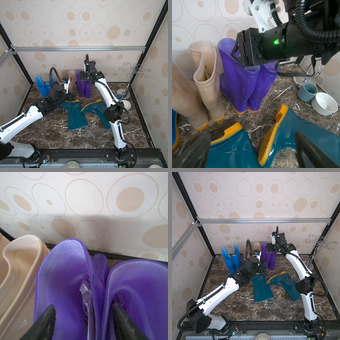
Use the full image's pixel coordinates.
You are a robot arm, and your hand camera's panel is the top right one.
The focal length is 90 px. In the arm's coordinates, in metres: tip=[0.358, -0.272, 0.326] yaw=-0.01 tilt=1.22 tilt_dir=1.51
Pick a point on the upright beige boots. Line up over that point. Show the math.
Upright beige boots: pixel (174, 87)
Going straight down, the gripper lands at: (239, 163)
Offset right in the picture ≈ -0.149 m
Offset up in the picture ≈ 0.096 m
Picture right, in the arm's axes = (cos(yaw), sin(yaw)) = (cos(-0.01), sin(-0.01)) = (1.000, -0.010)
Picture up, in the arm's axes = (-sin(yaw), cos(yaw)) = (0.010, 1.000)
Move = offset right * picture right + offset up * picture up = -0.149 * (1.000, -0.010) + 0.096 * (0.010, 1.000) = (-0.148, 0.097) m
New position = tip + move = (0.358, -0.272) + (-0.148, 0.097) = (0.210, -0.175) m
Distance to move = sqrt((-0.148)^2 + 0.097^2) = 0.177 m
Lined up before the move (within 0.02 m)? 0.177 >= 0.02, so no
